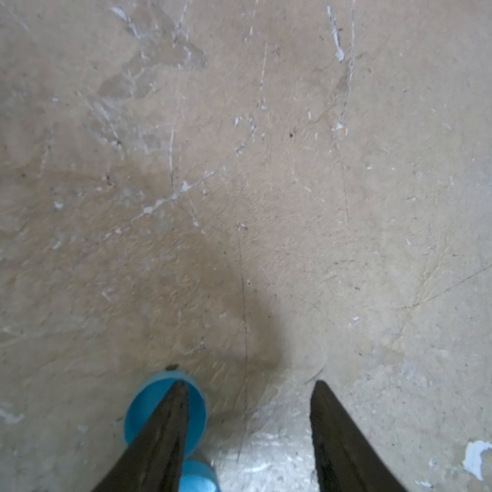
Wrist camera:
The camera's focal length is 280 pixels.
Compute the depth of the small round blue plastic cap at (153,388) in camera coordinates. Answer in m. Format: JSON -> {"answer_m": 0.095}
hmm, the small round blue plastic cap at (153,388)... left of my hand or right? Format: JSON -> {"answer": "left"}
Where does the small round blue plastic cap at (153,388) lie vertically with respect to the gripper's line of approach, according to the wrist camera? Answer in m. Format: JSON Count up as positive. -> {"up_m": 0.003}
